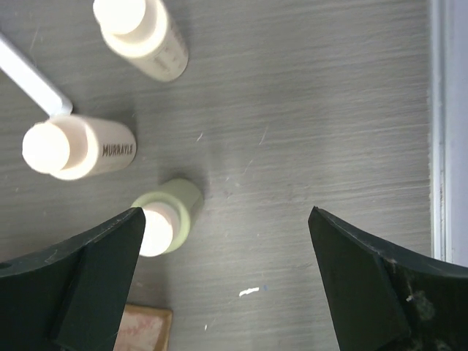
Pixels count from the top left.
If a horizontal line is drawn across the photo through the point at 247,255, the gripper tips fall above it.
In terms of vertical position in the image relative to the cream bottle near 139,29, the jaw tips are further down.
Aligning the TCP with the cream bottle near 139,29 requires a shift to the left.
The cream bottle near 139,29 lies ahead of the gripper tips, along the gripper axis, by 7 inches.
